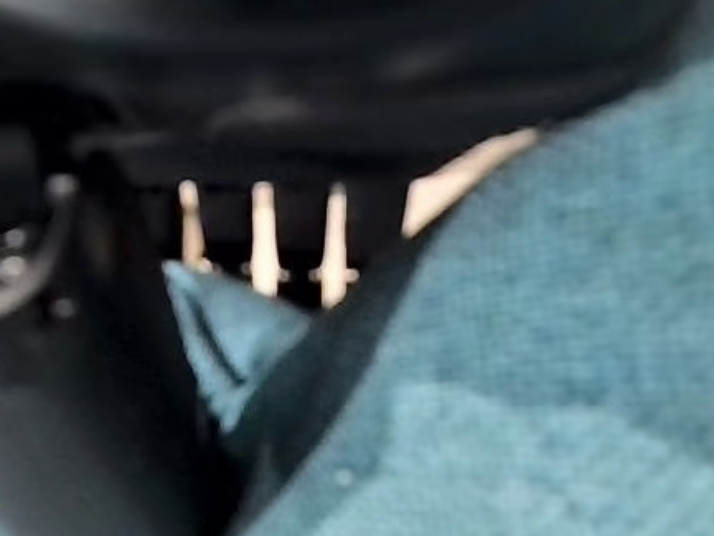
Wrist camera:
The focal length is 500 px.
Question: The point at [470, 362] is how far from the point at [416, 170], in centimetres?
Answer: approximately 2.9 centimetres

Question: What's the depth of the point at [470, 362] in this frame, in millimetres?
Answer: approximately 71 millimetres

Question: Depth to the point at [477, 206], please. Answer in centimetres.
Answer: approximately 7.8 centimetres

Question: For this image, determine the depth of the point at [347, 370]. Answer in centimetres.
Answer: approximately 8.1 centimetres

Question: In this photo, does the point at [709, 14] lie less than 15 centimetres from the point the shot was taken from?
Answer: yes

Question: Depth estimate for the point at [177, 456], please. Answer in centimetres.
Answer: approximately 7.7 centimetres

